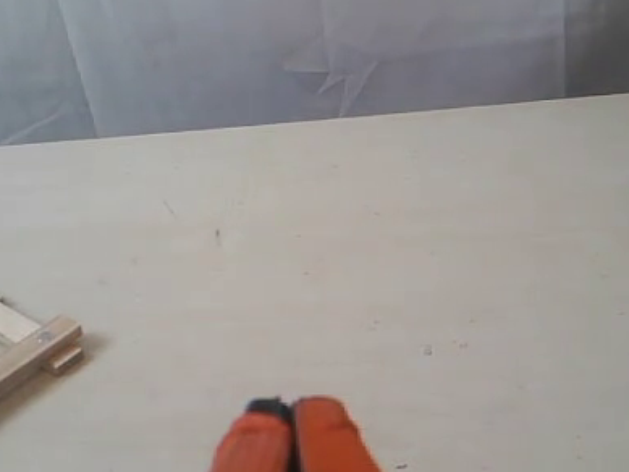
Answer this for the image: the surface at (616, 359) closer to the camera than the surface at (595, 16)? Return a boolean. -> true
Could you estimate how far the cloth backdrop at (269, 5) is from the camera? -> 75.7 centimetres
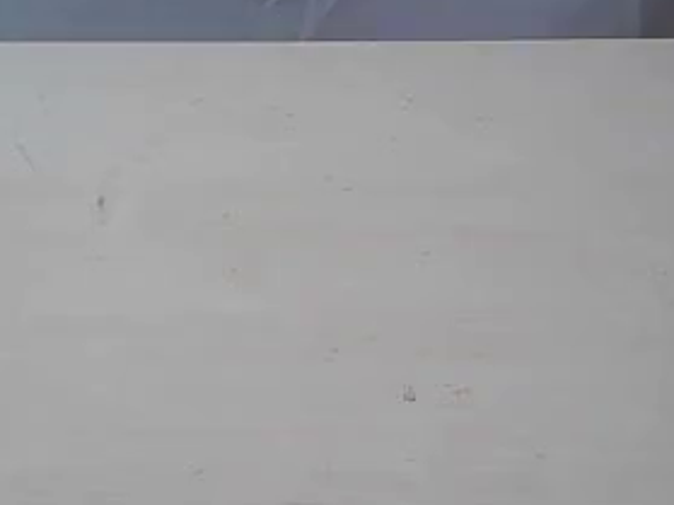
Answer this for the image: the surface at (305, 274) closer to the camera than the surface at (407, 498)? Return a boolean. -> false
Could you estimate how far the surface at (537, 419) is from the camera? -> 40.7 centimetres
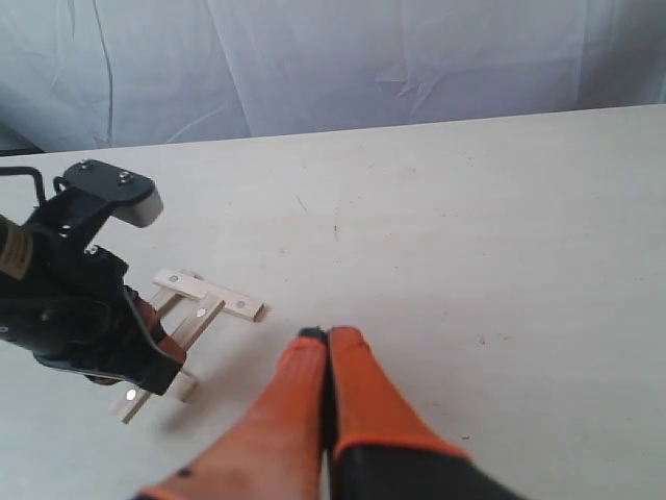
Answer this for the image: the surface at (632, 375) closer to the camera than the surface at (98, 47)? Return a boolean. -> true
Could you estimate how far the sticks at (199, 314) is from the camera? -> 41.0 centimetres
